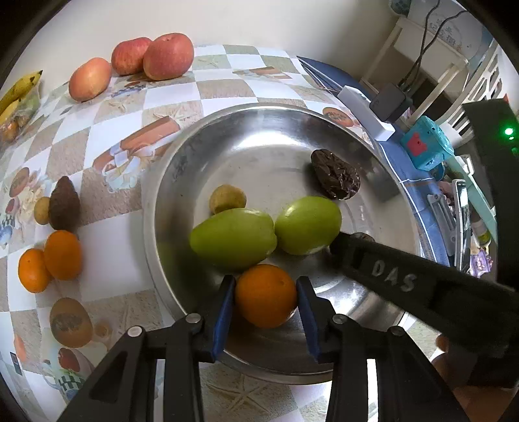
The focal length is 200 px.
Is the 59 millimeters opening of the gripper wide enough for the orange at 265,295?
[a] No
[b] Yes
b
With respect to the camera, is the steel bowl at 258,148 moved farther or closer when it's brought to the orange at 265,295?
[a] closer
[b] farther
a
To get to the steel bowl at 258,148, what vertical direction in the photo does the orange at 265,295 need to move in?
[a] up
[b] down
a
